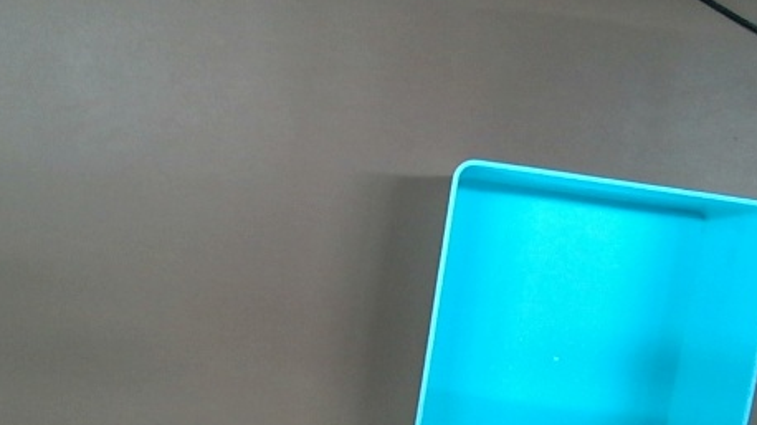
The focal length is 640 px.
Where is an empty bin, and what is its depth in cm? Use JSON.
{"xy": [585, 321], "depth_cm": 54.9}
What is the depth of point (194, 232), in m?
0.56
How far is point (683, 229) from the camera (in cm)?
53.9
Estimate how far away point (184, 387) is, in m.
0.57
